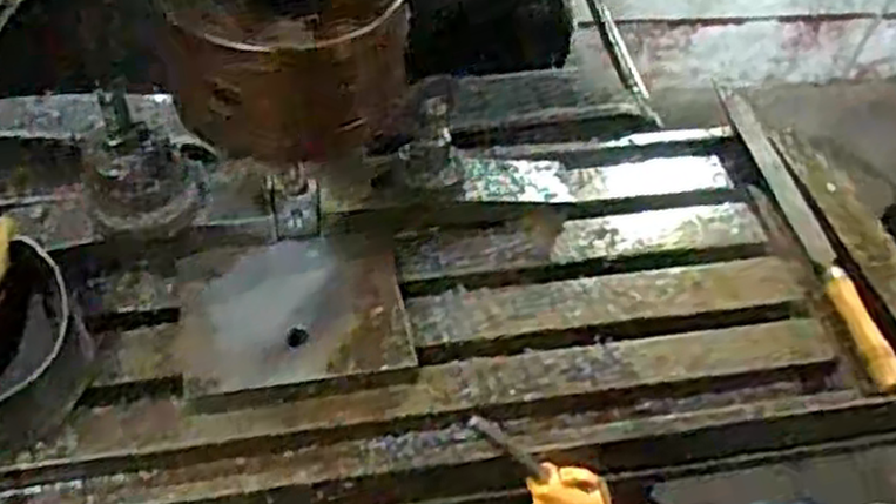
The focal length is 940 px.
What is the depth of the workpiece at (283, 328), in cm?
54.7
